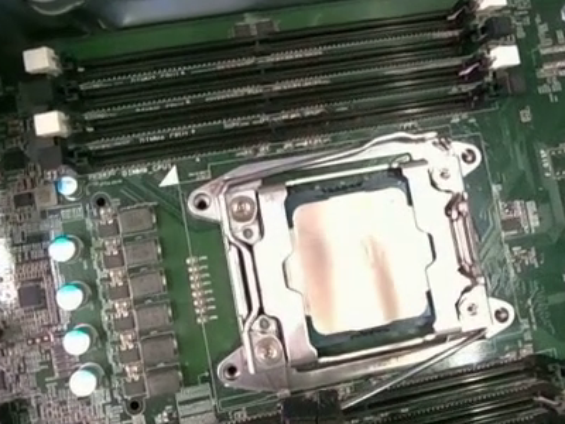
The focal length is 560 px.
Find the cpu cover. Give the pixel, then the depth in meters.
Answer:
(260, 269), 0.181 meters

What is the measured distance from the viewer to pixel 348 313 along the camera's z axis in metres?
0.18

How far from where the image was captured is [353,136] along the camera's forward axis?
0.19 m

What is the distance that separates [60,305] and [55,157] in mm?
48

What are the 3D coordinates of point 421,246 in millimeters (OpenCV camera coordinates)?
(46, 11, 187)

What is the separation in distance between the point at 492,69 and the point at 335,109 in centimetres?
5.4

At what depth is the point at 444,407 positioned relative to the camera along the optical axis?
18.7cm

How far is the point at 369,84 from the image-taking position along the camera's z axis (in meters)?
0.19

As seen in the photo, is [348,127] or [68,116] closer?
[68,116]

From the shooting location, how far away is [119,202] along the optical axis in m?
0.18

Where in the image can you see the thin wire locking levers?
(397, 378)

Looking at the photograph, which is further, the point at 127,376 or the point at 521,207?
the point at 521,207

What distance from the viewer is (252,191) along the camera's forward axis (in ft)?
0.60

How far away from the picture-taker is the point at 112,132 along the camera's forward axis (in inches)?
7.12

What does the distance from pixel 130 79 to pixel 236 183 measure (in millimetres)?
49

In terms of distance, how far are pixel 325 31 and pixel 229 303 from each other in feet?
0.32

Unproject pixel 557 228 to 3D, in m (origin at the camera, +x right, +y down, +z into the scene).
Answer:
(0.098, 0.006, 0.200)

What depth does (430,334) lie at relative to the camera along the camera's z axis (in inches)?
7.30
